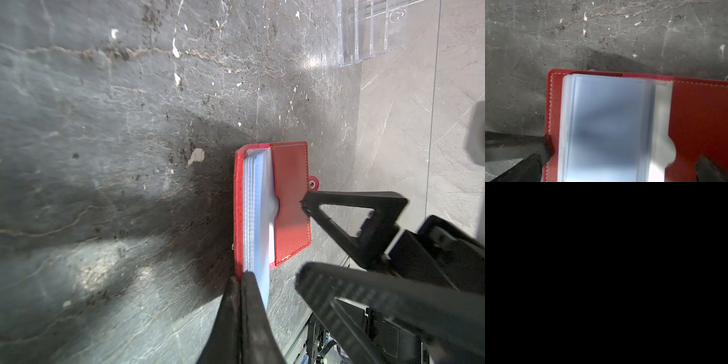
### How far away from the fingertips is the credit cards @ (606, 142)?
2.0 centimetres.

